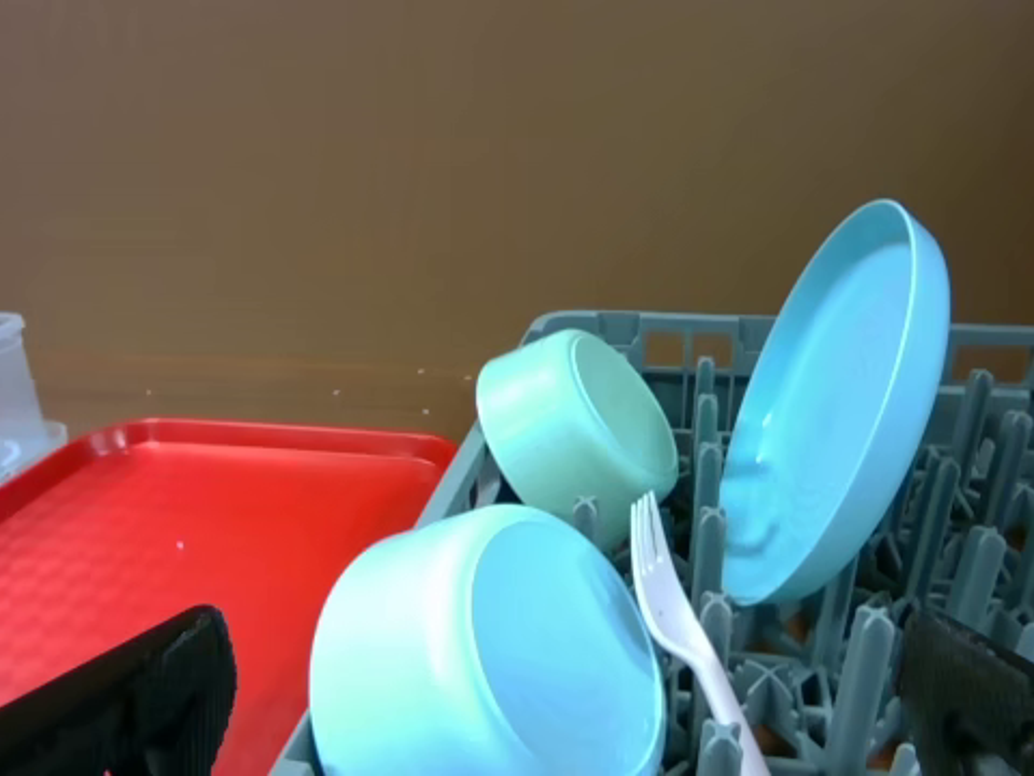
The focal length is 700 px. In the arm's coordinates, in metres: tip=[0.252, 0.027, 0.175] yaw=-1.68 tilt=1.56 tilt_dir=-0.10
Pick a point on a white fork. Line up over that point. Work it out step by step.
White fork: at (679, 604)
Going straight down, the gripper lands: below the picture
Offset right in the picture ≈ 0.035 m
Offset up in the picture ≈ 0.112 m
Picture right, in the arm's axes = (cos(yaw), sin(yaw)) = (cos(-1.68), sin(-1.68)) = (-0.109, -0.994)
Picture up, in the arm's axes = (-sin(yaw), cos(yaw)) = (0.994, -0.109)
Move = offset right * picture right + offset up * picture up = 0.035 * (-0.109, -0.994) + 0.112 * (0.994, -0.109) = (0.108, -0.047) m
Goal = tip + move = (0.252, 0.027) + (0.108, -0.047) = (0.360, -0.020) m
Length of the move = sqrt(0.108^2 + (-0.047)^2) = 0.118 m
Lined up already (within 0.02 m)? 0.118 >= 0.02, so no
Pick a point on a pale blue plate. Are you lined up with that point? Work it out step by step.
Pale blue plate: at (845, 389)
Going straight down, the gripper lands: below the picture
Offset right in the picture ≈ 0.131 m
Offset up in the picture ≈ 0.237 m
Picture right, in the arm's axes = (cos(yaw), sin(yaw)) = (cos(-1.68), sin(-1.68)) = (-0.109, -0.994)
Picture up, in the arm's axes = (-sin(yaw), cos(yaw)) = (0.994, -0.109)
Move = offset right * picture right + offset up * picture up = 0.131 * (-0.109, -0.994) + 0.237 * (0.994, -0.109) = (0.221, -0.156) m
Goal = tip + move = (0.252, 0.027) + (0.221, -0.156) = (0.473, -0.129) m
Length of the move = sqrt(0.221^2 + (-0.156)^2) = 0.271 m
Lined up (within 0.02 m)? 0.271 >= 0.02, so no
